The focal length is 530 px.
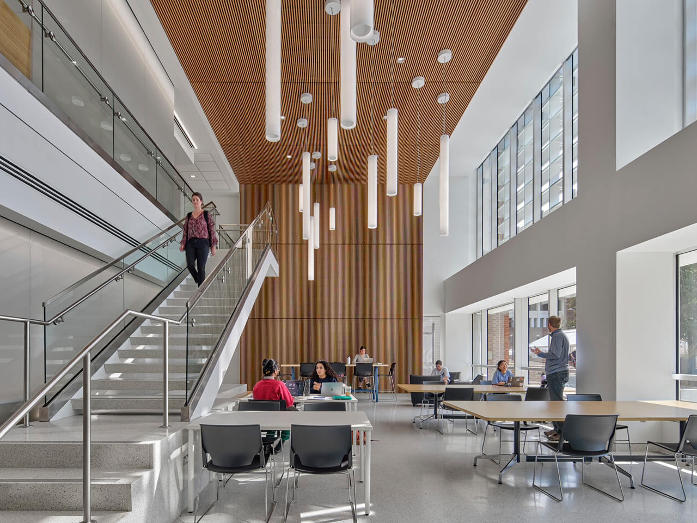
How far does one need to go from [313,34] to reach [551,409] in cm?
578

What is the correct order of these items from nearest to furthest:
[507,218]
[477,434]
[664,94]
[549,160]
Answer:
[664,94]
[477,434]
[549,160]
[507,218]

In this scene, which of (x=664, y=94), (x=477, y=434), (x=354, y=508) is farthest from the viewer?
(x=477, y=434)

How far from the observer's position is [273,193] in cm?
1532

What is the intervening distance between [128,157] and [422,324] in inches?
387

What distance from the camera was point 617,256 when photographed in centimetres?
686

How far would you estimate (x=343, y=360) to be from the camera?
1492 centimetres

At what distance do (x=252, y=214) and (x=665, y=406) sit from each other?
38.5 ft

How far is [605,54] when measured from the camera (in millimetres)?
7308

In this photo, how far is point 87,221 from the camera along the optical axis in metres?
6.60

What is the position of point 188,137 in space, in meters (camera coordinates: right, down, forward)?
(-3.61, -2.81, 12.04)

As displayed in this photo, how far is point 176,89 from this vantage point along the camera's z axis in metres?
10.1

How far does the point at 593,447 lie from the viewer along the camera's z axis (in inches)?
191

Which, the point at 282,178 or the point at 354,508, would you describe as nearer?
the point at 354,508

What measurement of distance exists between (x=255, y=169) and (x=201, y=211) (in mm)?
6883

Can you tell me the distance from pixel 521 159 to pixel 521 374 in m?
5.00

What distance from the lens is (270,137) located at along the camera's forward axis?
500cm

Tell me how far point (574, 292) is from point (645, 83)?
4.45 metres

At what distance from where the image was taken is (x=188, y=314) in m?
5.22

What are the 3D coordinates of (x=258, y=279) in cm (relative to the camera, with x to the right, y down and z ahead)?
(-171, 35, 1020)

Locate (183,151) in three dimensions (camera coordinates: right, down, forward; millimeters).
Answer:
(-3790, -2536, 12268)

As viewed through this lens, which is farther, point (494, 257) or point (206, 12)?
point (494, 257)

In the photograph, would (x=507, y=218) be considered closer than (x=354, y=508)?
No
